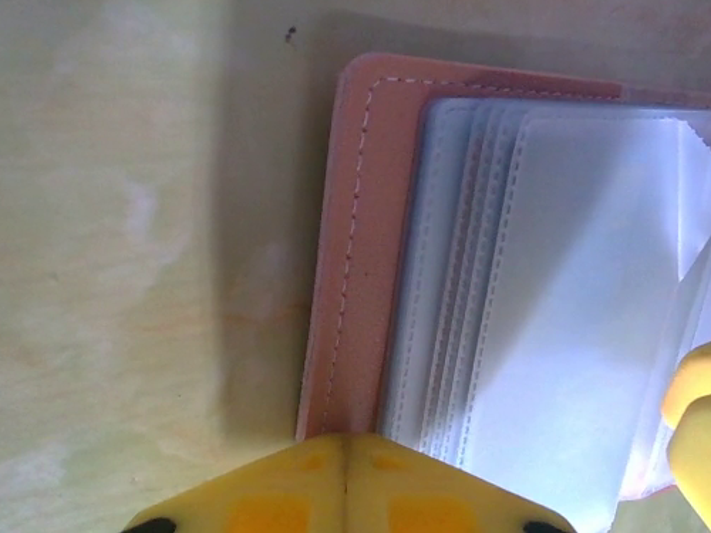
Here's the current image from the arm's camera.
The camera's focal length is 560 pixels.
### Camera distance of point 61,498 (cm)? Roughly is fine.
7 centimetres

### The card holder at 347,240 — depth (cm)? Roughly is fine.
8 centimetres

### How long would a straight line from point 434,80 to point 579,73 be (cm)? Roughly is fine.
4 centimetres

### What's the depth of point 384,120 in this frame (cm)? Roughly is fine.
8 centimetres

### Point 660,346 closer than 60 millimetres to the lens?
no

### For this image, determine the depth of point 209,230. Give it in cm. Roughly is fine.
7 centimetres

